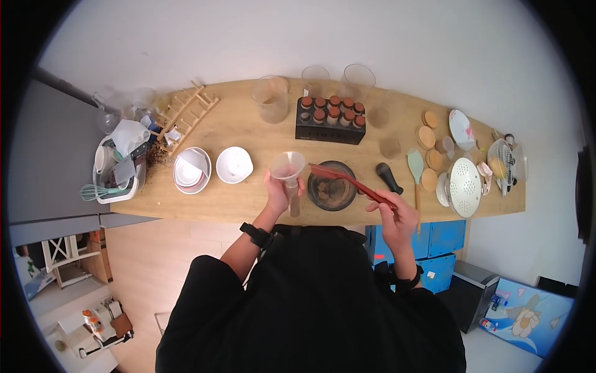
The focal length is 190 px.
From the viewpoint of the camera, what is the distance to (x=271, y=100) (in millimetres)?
594

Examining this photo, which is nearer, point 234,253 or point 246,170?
point 234,253

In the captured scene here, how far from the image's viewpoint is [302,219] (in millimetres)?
595

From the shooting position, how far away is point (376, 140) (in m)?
0.610

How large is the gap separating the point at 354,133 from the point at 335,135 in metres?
0.060

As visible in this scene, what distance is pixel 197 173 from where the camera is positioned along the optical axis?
1.707 feet

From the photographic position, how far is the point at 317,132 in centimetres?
55.5

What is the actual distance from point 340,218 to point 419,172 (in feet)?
1.176

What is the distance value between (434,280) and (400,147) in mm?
1476

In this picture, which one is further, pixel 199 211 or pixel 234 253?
pixel 199 211

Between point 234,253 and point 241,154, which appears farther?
point 241,154

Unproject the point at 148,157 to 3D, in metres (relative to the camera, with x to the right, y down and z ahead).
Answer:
(-0.622, -0.155, 0.587)

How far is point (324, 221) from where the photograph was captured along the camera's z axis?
583 mm

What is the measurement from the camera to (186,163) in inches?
20.75

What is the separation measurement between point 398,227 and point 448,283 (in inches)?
74.45

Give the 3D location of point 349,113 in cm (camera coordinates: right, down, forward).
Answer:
(13.4, -22.3, 47.4)

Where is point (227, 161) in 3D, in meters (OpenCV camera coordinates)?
(-0.232, -0.108, 0.572)

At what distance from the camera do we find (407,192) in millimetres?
614

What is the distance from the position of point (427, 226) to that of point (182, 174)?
1.560 metres

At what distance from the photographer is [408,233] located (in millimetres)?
252

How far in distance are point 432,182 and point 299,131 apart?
539mm
